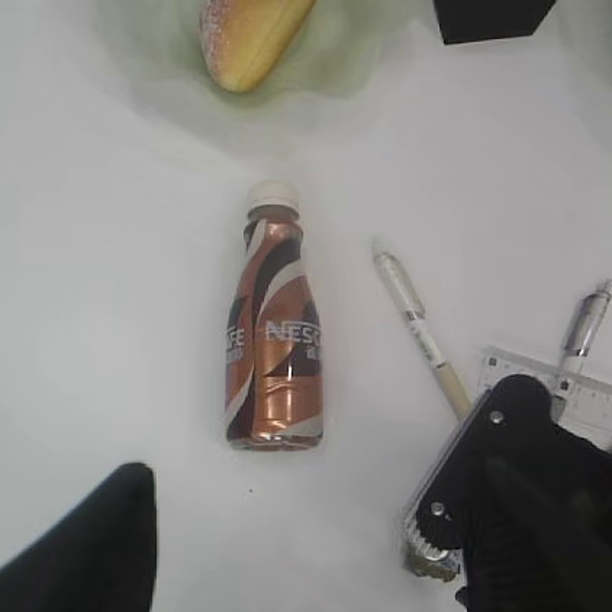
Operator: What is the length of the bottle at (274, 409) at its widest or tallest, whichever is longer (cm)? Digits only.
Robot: 16.4
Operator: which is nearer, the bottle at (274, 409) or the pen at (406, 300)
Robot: bottle
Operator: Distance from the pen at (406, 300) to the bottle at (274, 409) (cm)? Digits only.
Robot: 12.9
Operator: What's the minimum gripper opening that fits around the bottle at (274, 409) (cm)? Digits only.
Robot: 5.2
